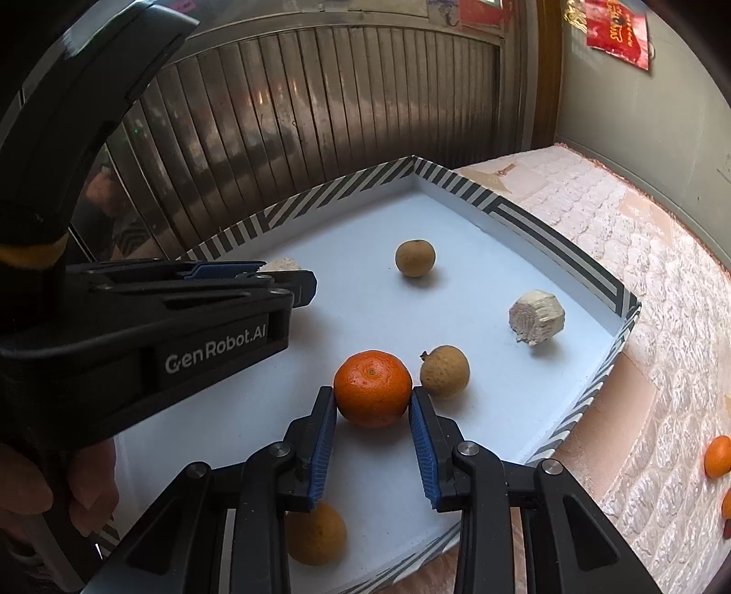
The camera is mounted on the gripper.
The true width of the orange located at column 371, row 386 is 3 centimetres.
